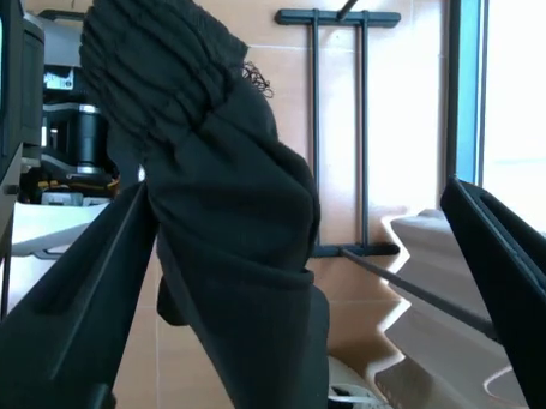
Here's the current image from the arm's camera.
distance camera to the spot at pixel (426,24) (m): 1.27
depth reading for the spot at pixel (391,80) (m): 1.26
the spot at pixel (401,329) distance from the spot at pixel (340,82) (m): 0.79
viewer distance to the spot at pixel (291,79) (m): 1.22
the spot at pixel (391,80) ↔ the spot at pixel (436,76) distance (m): 0.16
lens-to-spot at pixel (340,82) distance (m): 1.24
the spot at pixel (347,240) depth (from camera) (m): 1.26
